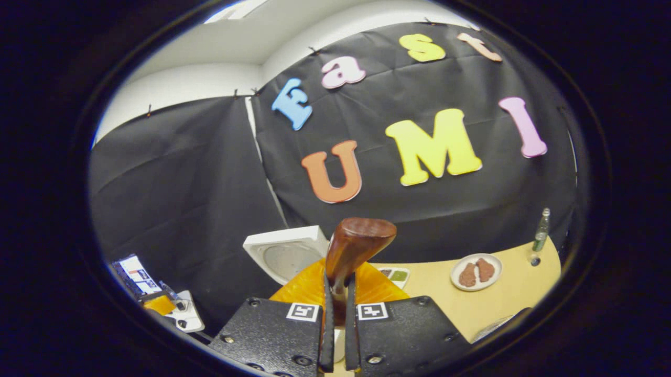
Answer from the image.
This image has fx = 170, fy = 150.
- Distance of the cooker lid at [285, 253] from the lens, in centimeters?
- around 37.2 centimeters
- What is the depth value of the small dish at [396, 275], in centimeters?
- around 56.6 centimeters
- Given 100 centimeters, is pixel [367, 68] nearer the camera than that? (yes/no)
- yes
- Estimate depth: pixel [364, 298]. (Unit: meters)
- around 0.077 meters
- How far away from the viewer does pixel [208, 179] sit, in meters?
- around 0.856 meters
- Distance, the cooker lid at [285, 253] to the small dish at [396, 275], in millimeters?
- around 462 millimeters
